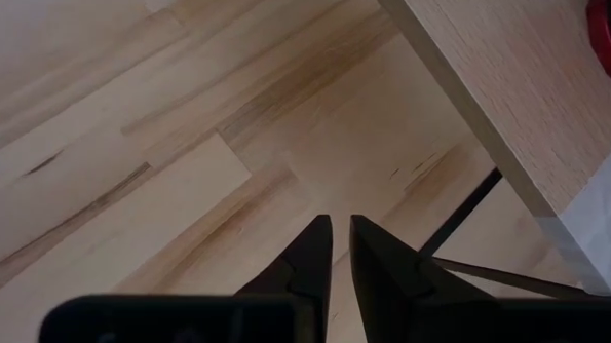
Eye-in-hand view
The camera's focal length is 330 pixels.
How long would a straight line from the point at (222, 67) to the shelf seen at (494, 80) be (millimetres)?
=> 191
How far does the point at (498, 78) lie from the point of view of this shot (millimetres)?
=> 134
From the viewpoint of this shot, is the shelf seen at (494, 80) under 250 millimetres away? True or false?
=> true
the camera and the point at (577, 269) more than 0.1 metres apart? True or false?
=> true
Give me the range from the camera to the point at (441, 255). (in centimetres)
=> 28.5
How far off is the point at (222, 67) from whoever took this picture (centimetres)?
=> 25.5
